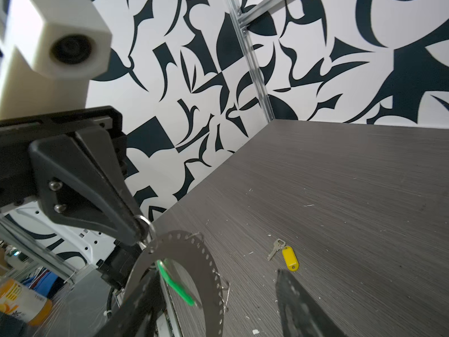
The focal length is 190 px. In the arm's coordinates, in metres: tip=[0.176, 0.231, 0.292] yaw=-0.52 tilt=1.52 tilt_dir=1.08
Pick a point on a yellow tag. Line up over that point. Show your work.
Yellow tag: at (289, 258)
Where the gripper would land: below the image
Gap right in the image: about 0.018 m
Gap up in the image: about 0.188 m
Image right, in the arm's axes = (cos(yaw), sin(yaw)) = (cos(-0.52), sin(-0.52)) = (0.868, -0.497)
Image up, in the arm's axes = (-sin(yaw), cos(yaw)) = (0.497, 0.868)
Move = gap right * image right + gap up * image up = 0.018 * (0.868, -0.497) + 0.188 * (0.497, 0.868) = (0.109, 0.154) m
New position = tip + move = (0.176, 0.231) + (0.109, 0.154) = (0.285, 0.385) m
Length of the move = sqrt(0.109^2 + 0.154^2) = 0.189 m
Lined up before the move (within 0.02 m)? 0.189 >= 0.02, so no
